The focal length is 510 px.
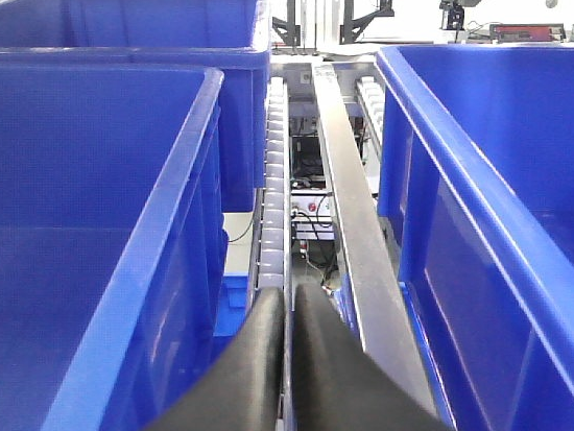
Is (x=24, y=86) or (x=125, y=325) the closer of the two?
(x=125, y=325)

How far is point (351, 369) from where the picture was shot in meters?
0.083

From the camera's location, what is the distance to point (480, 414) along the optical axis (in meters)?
0.278

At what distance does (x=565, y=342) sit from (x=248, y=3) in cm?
78.9

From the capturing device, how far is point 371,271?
16.34 inches

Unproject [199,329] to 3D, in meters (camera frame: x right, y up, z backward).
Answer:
(-0.062, -0.081, -0.374)

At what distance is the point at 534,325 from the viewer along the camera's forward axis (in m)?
0.174

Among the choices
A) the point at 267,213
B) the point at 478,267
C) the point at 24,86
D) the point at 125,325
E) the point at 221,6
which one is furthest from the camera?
the point at 221,6

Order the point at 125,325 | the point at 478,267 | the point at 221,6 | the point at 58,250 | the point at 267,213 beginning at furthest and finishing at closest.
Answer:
the point at 221,6 > the point at 267,213 > the point at 58,250 > the point at 478,267 > the point at 125,325

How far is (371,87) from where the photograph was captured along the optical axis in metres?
0.947

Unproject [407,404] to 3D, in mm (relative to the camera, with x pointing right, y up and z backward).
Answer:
(17, -26, -72)

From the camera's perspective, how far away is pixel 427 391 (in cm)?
30.5

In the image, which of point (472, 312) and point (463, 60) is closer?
point (472, 312)

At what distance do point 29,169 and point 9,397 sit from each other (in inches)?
8.15

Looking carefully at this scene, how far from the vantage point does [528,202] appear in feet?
1.740

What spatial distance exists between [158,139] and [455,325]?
0.284 meters

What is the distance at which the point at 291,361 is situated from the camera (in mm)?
103

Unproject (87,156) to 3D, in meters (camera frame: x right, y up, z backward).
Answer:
(-0.176, 0.053, -0.456)

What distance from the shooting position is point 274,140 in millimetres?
730

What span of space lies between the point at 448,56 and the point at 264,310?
408mm

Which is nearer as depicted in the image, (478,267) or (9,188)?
(478,267)

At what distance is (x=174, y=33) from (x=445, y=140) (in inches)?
26.46

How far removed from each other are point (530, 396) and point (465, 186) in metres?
0.092
